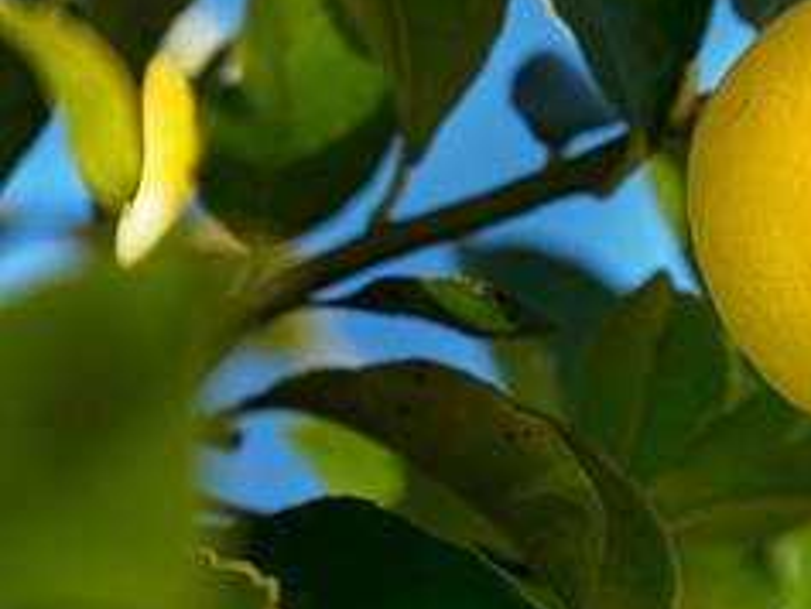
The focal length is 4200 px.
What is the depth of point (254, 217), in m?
0.645
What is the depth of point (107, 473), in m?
0.270
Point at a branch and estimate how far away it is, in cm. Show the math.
Position in the image: (443, 227)
Edge pixels: (248, 302), (634, 152)
Size in the image = √((634 - 248)² + (302 - 152)²) = 414 px
Actual size ≈ 5.9 cm
Distance from the camera = focal length · actual size / size in the image = 4200 · 5.9 / 414 = 59.9 cm
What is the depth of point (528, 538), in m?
0.570
